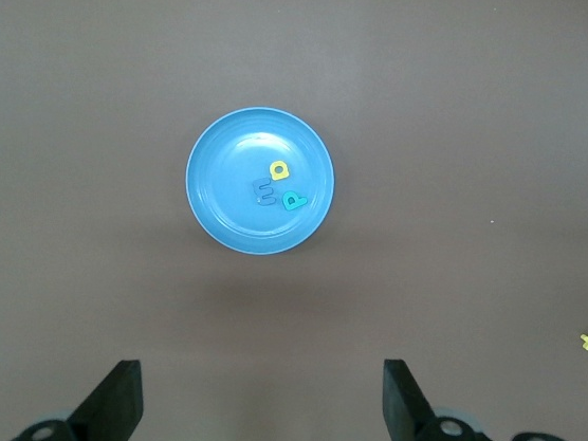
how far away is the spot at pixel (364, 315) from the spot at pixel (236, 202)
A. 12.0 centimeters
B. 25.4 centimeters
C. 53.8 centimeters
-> B.
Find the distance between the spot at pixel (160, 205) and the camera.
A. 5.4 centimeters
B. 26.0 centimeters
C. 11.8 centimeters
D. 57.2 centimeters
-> D.
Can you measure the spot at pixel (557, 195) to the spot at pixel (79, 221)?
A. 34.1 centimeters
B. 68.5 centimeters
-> B.
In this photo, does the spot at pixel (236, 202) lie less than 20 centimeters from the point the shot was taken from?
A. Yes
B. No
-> B.
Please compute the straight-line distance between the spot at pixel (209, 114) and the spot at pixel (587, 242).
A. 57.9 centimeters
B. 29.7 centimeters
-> A.
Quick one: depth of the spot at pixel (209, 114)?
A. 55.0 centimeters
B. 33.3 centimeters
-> A.
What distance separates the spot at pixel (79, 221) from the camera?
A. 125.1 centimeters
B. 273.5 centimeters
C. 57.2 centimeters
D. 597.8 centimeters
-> C.
